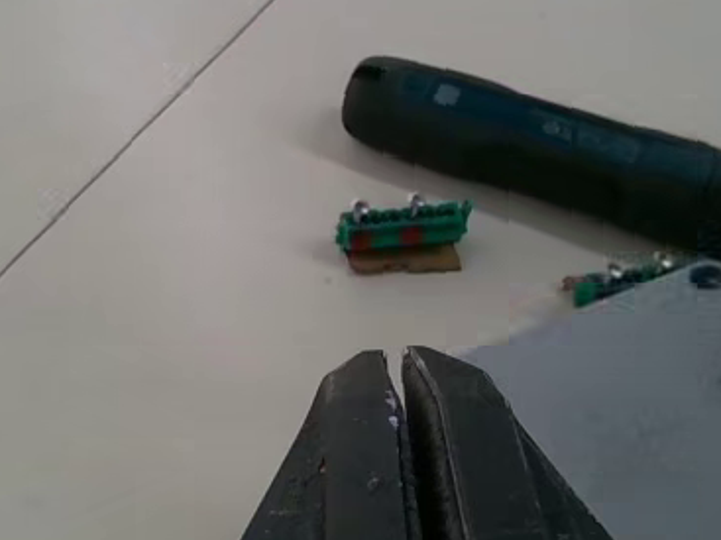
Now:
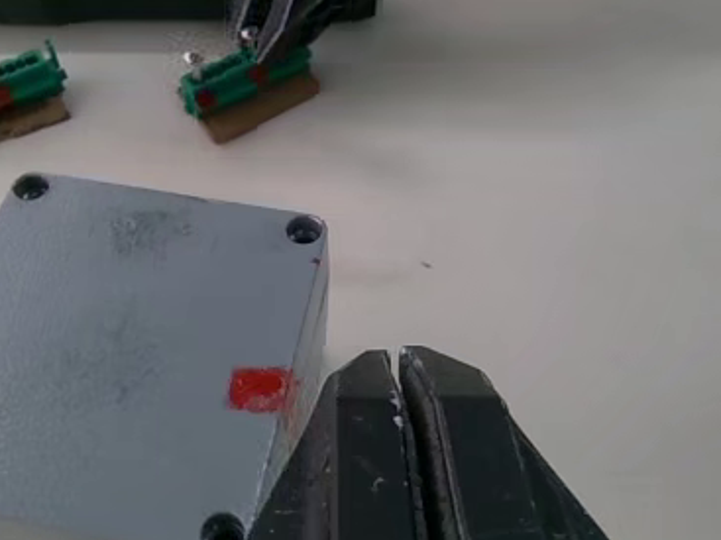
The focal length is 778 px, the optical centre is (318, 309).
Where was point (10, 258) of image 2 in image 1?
hidden
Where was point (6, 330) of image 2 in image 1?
hidden
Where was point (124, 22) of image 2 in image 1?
[516, 193]
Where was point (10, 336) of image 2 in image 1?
hidden
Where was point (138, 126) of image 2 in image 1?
[519, 297]
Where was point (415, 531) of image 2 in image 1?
on the gripper
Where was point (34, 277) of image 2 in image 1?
hidden
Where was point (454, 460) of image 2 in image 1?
on the gripper
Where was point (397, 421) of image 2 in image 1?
on the gripper
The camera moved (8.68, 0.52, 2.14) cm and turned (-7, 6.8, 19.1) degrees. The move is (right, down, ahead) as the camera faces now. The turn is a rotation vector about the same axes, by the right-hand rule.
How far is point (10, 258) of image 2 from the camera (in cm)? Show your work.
Same point in image 1: hidden, so can't triangulate
Estimated depth ≈ 15.6 cm
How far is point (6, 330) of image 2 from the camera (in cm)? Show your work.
Same point in image 1: hidden, so can't triangulate
Estimated depth ≈ 14.7 cm
